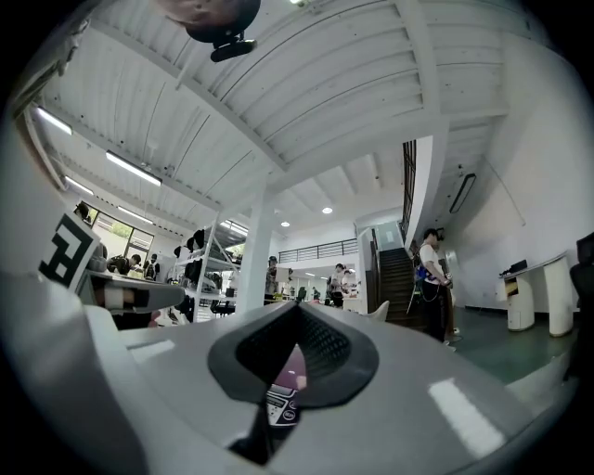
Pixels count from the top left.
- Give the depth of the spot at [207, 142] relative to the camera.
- 1.516 m from the camera.
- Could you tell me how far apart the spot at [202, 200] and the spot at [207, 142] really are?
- The distance is about 1.431 m.
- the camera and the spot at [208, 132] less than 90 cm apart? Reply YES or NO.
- NO
